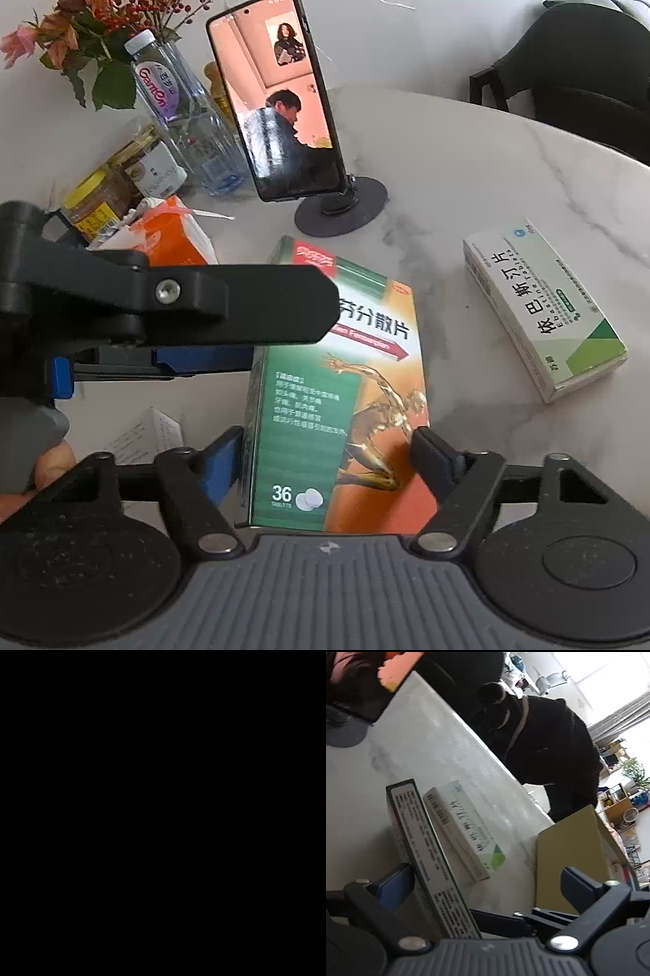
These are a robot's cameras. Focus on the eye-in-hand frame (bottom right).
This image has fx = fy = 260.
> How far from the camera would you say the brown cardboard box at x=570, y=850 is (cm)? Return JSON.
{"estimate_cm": 37.5}
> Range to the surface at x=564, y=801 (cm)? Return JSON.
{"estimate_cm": 112.5}
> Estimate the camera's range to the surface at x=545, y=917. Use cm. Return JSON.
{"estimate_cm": 20.3}
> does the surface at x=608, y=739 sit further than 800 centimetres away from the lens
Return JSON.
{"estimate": false}
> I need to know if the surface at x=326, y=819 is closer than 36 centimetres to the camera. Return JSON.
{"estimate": true}
